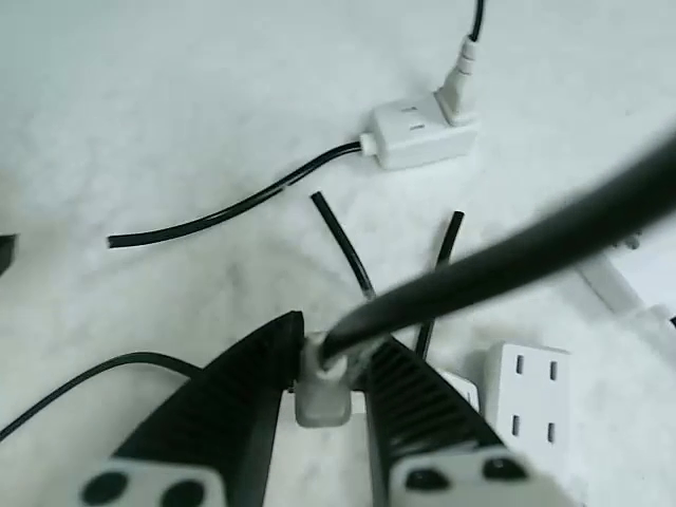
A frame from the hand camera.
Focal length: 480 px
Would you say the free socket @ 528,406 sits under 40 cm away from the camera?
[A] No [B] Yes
[B]

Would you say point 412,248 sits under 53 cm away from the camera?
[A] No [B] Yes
[B]

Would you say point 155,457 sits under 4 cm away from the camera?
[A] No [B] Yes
[A]

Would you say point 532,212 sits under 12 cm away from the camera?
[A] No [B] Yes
[A]

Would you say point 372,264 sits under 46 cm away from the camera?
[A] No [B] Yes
[B]

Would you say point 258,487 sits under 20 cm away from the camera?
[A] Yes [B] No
[A]

